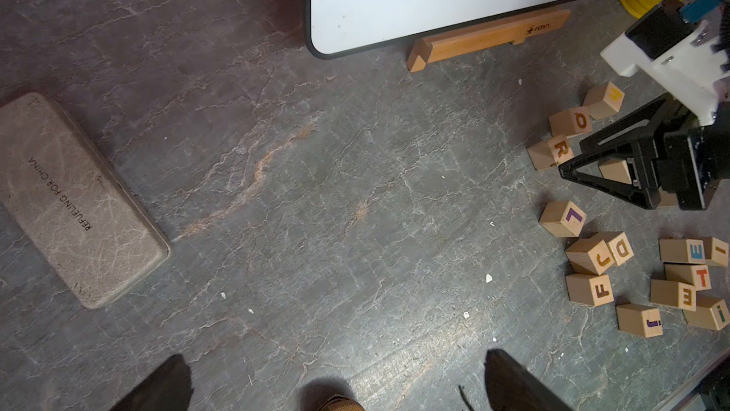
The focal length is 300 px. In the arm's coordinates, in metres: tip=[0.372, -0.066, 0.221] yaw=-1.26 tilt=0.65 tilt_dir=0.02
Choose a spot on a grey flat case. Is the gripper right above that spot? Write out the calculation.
Grey flat case: pixel (62, 200)
Spot straight below the gripper: (292, 285)
Gap right in the picture ≈ -0.179 m
Gap up in the picture ≈ 0.069 m
Picture right, in the arm's axes = (cos(yaw), sin(yaw)) = (cos(-1.26), sin(-1.26)) = (0.306, -0.952)
Picture up, in the arm's axes = (-sin(yaw), cos(yaw)) = (0.952, 0.306)
Move = gap right × picture right + gap up × picture up = -0.179 × (0.306, -0.952) + 0.069 × (0.952, 0.306) = (0.011, 0.192) m
New position = tip + move = (0.372, -0.066) + (0.011, 0.192) = (0.383, 0.126) m
Length of the move = √(0.011² + 0.192²) = 0.192 m
Lined up (within 0.02 m)? 0.192 ≥ 0.02, so no
